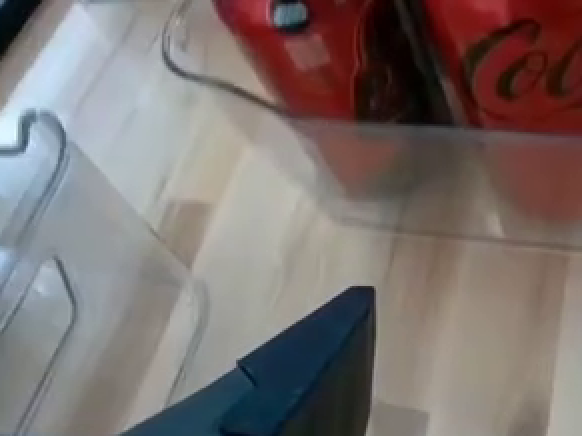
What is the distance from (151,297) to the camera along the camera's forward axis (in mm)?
330

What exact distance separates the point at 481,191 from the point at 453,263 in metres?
0.04

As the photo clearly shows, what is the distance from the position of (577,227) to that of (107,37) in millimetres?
344

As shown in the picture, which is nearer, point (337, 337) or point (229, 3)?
point (337, 337)

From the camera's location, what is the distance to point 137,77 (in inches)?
16.80

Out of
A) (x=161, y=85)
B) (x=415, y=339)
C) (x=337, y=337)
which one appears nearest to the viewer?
(x=337, y=337)

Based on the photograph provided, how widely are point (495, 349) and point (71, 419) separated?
190 millimetres

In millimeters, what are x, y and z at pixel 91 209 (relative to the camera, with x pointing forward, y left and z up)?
(264, 73, 3)

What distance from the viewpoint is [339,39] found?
0.743 feet

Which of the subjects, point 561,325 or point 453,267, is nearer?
point 561,325

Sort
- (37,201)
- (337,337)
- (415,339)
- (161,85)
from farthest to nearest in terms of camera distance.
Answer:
(161,85) > (415,339) > (37,201) > (337,337)

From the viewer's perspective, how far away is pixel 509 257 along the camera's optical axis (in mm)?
258

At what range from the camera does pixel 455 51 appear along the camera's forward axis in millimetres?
202

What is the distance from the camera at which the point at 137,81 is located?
1.392 ft

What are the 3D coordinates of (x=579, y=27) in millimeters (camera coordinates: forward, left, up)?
(179, -85, 57)

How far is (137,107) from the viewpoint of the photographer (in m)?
0.41

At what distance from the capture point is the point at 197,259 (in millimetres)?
330

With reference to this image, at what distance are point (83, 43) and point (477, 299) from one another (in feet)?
1.10

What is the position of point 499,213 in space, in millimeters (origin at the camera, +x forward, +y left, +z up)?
(253, -84, 2)

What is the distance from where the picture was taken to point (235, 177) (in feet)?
1.14

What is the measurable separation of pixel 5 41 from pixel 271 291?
1.053 feet

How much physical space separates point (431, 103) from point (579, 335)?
11.2 cm
